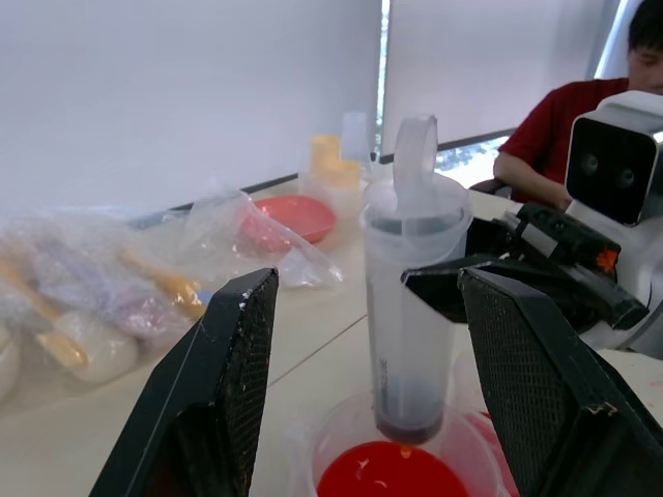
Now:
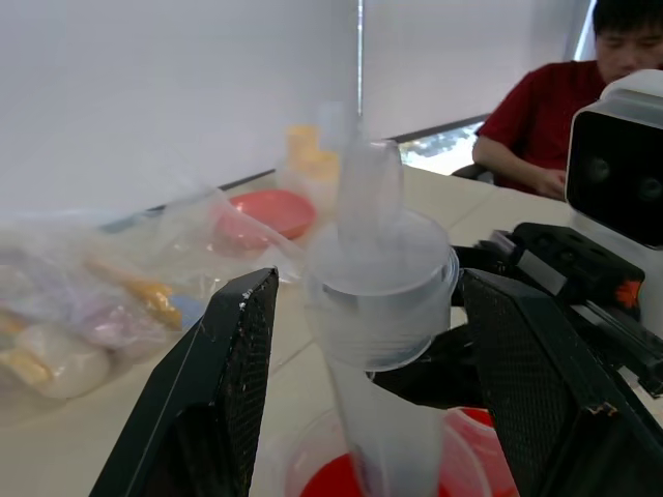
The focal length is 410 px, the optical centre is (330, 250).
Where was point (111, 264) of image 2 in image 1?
[142, 259]
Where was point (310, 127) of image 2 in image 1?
[334, 136]
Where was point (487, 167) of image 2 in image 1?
[506, 182]
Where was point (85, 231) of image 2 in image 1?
[118, 226]
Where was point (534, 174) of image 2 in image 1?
[552, 191]
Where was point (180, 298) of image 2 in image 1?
[206, 294]
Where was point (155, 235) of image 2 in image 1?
[183, 233]
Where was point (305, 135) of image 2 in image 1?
[329, 143]
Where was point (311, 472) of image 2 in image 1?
[332, 457]
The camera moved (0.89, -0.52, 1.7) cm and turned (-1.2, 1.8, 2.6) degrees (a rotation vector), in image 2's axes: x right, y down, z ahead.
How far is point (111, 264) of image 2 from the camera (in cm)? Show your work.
Same point in image 1: (142, 259)
Lens distortion: small
With the camera's turn undone = (142, 259) rotated by (1.2, -1.8, -2.6) degrees = (127, 259)
Disparity in x = 127 − 111 = 16 px
Pixels from centre = 127 − 330 = -203 px
Depth = (focal length × move right − pixels from centre × move ahead) / disparity = (410 × 0.89 − (-203) × 1.7) / 16 = (364.9 − (-345.1)) / 16 = 710 / 16 = 44.4 cm
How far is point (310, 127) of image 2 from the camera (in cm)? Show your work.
Same point in image 1: (334, 136)
Lens distortion: small
With the camera's turn undone = (334, 136) rotated by (1.2, -1.8, -2.6) degrees = (316, 127)
Disparity in x = 316 − 310 = 6 px, too small to triangulate
Depth by eye ≈ 68.4 cm
